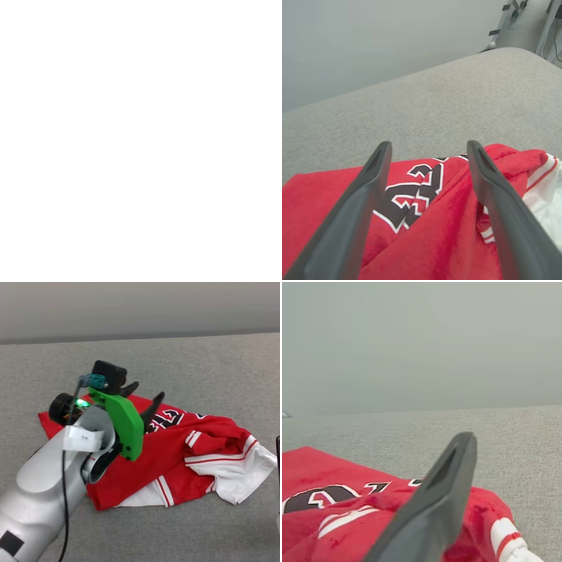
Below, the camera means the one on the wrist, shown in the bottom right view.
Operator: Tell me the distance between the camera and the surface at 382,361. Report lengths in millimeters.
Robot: about 753 mm
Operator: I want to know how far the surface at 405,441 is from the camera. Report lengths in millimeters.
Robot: about 412 mm
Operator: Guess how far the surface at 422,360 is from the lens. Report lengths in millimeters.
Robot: about 716 mm
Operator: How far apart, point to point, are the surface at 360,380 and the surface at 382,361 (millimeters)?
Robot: about 76 mm
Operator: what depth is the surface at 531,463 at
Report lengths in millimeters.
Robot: about 314 mm
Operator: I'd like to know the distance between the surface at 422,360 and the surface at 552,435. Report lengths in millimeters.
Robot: about 413 mm
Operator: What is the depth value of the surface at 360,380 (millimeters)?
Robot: about 802 mm
